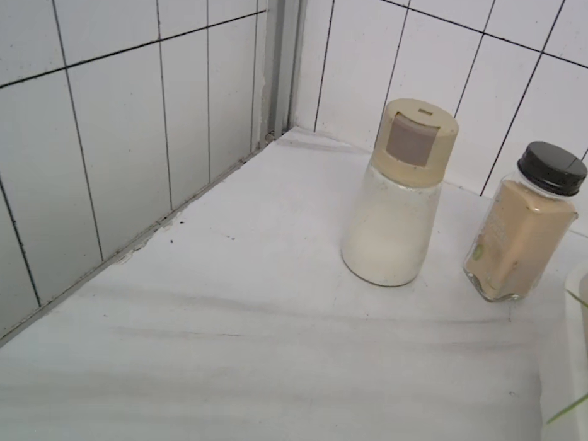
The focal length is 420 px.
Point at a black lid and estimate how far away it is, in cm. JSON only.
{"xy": [547, 164], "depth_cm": 25.5}
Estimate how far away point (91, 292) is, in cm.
24.6
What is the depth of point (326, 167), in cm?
41.4
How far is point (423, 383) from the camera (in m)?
0.25
